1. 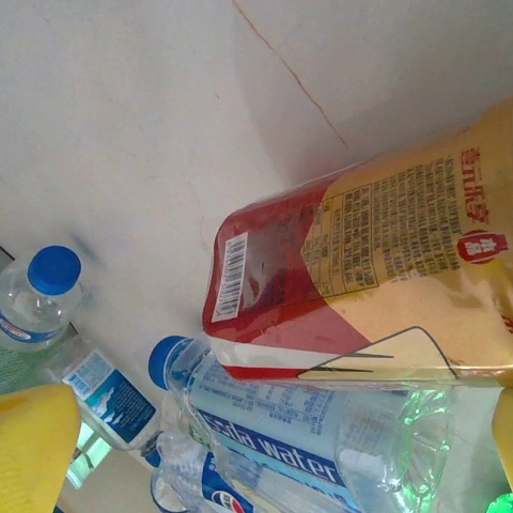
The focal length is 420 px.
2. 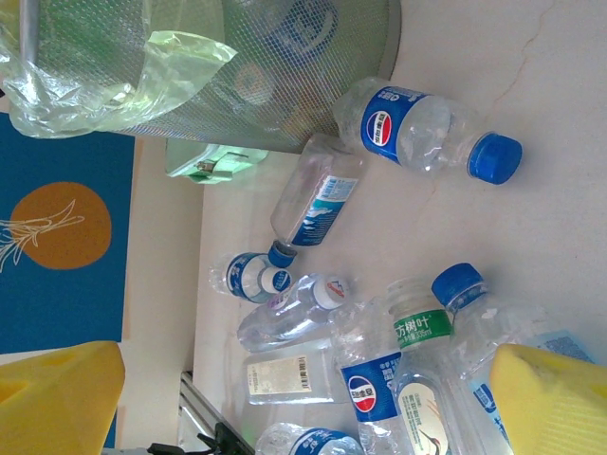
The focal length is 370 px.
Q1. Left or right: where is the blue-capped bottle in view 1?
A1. Left.

